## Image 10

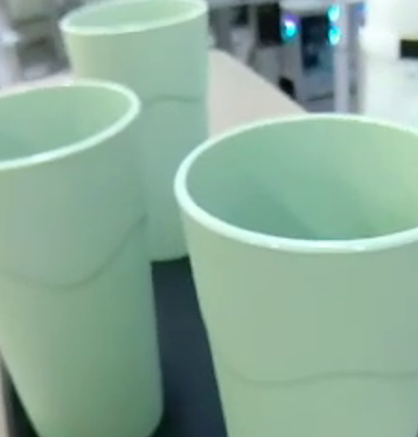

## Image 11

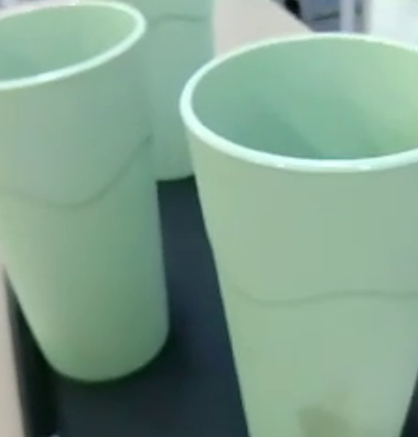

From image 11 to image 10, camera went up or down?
up
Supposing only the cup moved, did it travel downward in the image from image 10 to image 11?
no
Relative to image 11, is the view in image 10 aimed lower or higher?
higher
